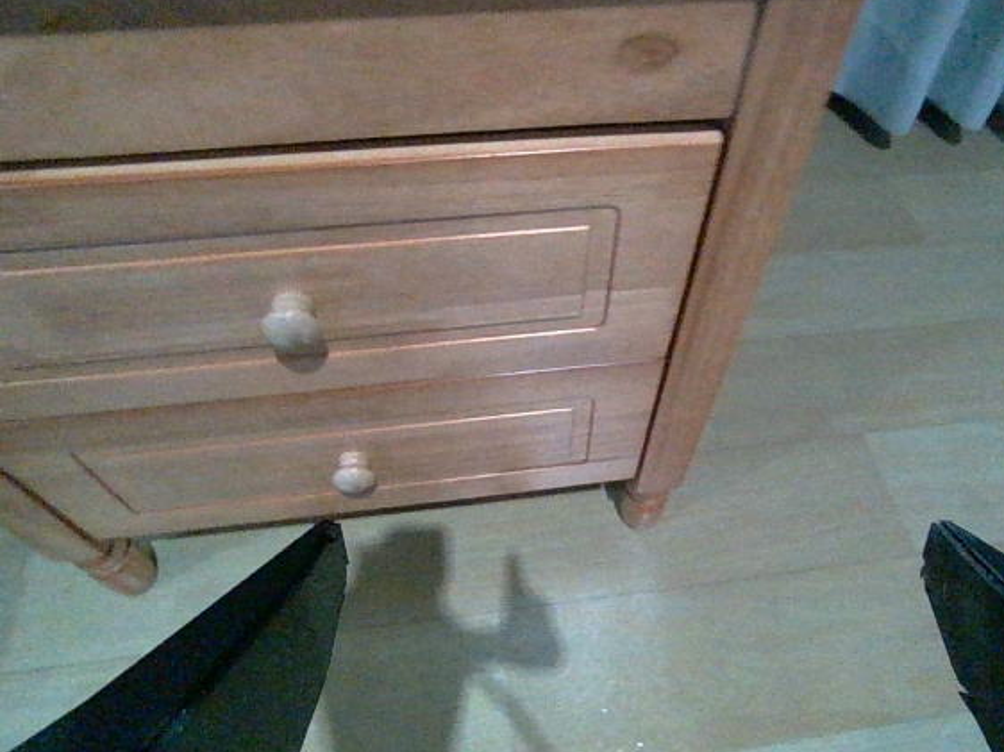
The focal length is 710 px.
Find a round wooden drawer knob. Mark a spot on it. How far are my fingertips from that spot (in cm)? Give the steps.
Where the fingertips would meet: at (627, 548), depth ≈ 10.0 cm
Round wooden drawer knob: at (292, 327), depth ≈ 30.7 cm
Ahead = object depth − fingertip depth = 30.7 − 10.0 = 20.7 cm
Right of the fingertips ≈ -12.9 cm
Down from the fingertips ≈ -4.9 cm
Distance = √(ahead² + right² + down²) = √(20.7² + (-12.9)² + (-4.9)²) = 24.9 cm
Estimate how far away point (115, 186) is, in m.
0.251
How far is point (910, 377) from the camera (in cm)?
72.5
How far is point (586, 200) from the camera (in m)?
0.294
